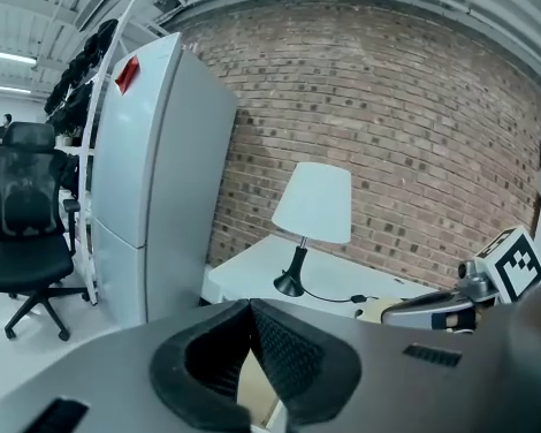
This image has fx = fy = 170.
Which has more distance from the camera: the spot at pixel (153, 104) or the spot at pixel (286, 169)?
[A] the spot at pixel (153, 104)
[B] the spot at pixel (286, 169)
B
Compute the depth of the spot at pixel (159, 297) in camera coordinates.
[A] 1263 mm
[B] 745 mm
B
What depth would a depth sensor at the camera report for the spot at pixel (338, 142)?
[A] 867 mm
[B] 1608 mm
A
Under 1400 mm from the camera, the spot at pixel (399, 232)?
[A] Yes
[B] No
A
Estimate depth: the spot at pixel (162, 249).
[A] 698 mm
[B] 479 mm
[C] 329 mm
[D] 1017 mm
A
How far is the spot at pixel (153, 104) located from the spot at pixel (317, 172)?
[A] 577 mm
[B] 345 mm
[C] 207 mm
A
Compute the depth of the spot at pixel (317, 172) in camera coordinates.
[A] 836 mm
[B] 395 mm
B
